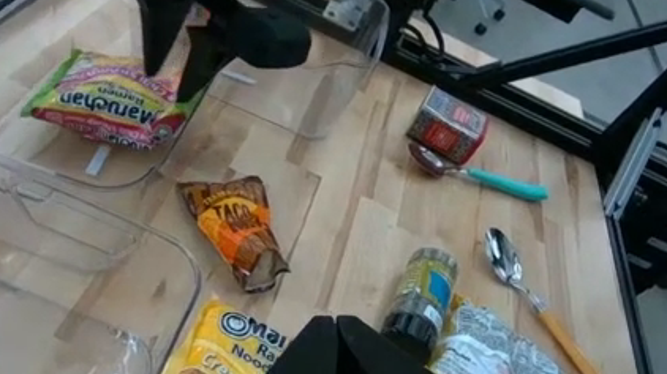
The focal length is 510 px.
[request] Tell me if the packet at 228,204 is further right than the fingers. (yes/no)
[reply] No.
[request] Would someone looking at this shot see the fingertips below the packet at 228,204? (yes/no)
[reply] Yes.
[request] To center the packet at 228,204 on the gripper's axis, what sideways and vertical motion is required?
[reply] 0.065 m left / 0.062 m down.
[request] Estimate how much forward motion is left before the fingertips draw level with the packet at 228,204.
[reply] About 0.334 m.
